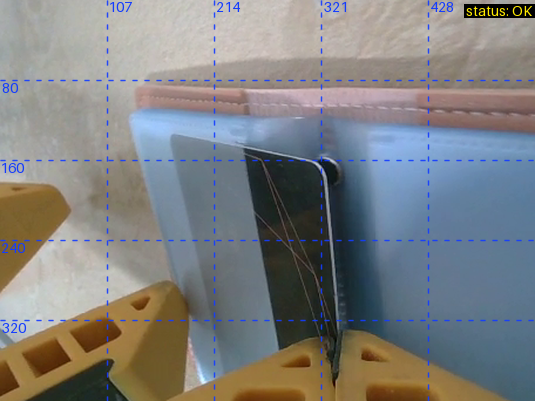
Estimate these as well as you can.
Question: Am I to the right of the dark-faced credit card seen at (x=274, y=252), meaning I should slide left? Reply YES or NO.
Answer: YES.

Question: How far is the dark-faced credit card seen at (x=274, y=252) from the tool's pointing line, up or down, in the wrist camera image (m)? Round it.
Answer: Approximately 0.01 m up.

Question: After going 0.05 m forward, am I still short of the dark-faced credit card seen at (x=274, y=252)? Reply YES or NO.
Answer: NO.

